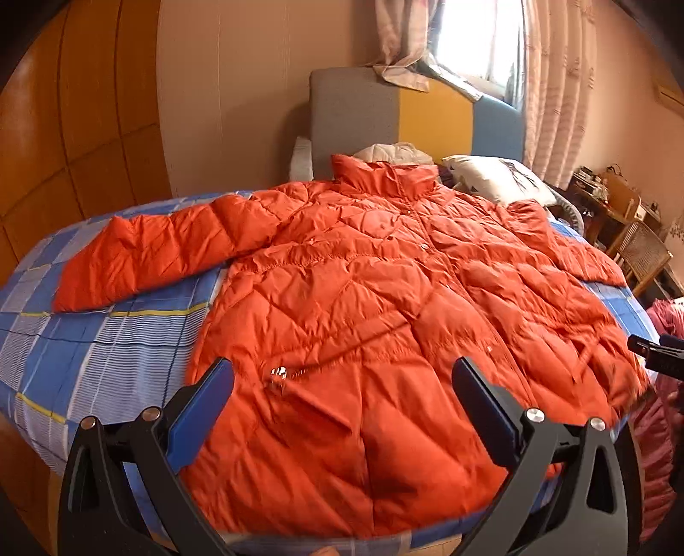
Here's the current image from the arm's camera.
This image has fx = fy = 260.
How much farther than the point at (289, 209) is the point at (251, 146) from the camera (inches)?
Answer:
Approx. 35.3 inches
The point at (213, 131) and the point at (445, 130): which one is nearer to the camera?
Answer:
The point at (445, 130)
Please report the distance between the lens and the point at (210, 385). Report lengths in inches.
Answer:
Approx. 3.5 inches
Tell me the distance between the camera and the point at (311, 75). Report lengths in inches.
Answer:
Approx. 33.9 inches
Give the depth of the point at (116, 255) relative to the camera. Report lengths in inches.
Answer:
Approx. 10.4 inches
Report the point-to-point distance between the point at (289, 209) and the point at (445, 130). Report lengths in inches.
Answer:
Approx. 40.2 inches
